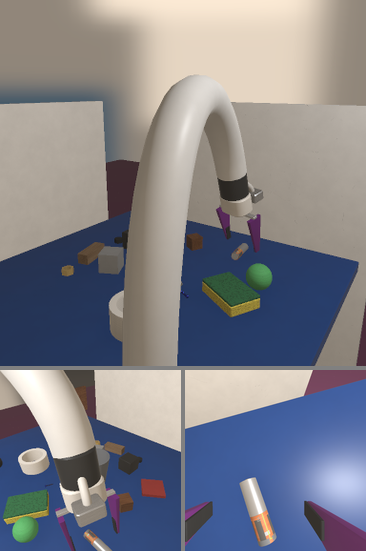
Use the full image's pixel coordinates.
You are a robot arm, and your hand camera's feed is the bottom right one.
- Tell me the distance from the viewpoint to the spot at pixel (186, 464).
a. 0.41 m b. 0.15 m c. 0.09 m d. 0.25 m
- b
- Please compute the straight-line distance between the battery at (257, 512) and the spot at pixel (336, 384).
a. 0.86 m b. 1.75 m c. 3.53 m
- b
- How far do you reckon the spot at pixel (186, 464) is from the spot at pixel (210, 433)?
a. 0.20 m b. 0.11 m c. 0.03 m d. 0.06 m
- d
- The spot at pixel (211, 399) is how far from the spot at pixel (224, 530)?
a. 2.45 m b. 0.40 m c. 0.73 m d. 1.34 m
- b
- From where this photo was taken, how far away is the battery at (257, 512)?
a. 0.08 m b. 0.12 m c. 0.18 m
- b
- Which has more distance from the camera: the spot at pixel (211, 399) or the spot at pixel (210, 433)?
a. the spot at pixel (210, 433) b. the spot at pixel (211, 399)
- b
- Which is further off, the spot at pixel (310, 535) or the spot at pixel (336, 384)?
a. the spot at pixel (310, 535) b. the spot at pixel (336, 384)
- b
